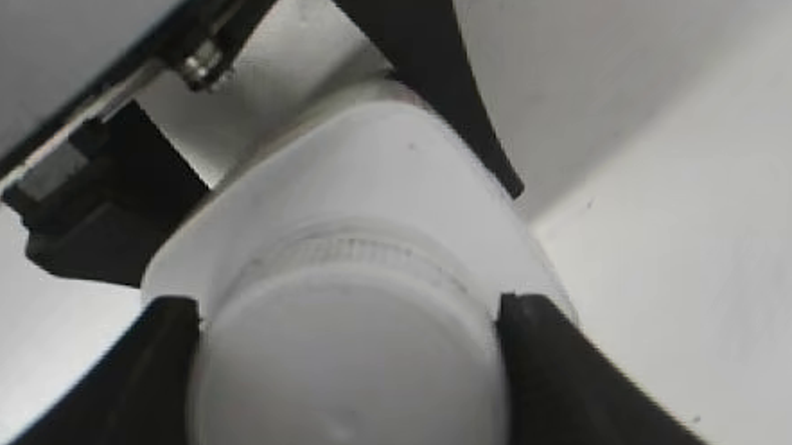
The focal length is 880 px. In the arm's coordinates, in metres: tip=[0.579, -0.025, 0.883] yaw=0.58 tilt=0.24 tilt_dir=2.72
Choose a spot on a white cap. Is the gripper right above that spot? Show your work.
White cap: pixel (349, 390)
Where the gripper would land: (351, 362)
Gap right in the picture ≈ 0.003 m
Gap up in the picture ≈ 0.009 m (measured in the arm's xy plane; from this camera angle, the point appears below the landing spot)
Picture right, in the arm's axes = (cos(yaw), sin(yaw)) = (cos(0.58), sin(0.58)) = (0.836, 0.548)
Picture up, in the arm's axes = (-sin(yaw), cos(yaw)) = (-0.548, 0.836)
Move = gap right × picture right + gap up × picture up = 0.003 × (0.836, 0.548) + 0.009 × (-0.548, 0.836) = (-0.002, 0.009) m
Goal = tip + move = (0.579, -0.025) + (-0.002, 0.009) = (0.577, -0.016) m
Length of the move = √((-0.002)² + 0.009²) = 0.009 m
Lined up (within 0.02 m)? 0.009 < 0.02, so yes
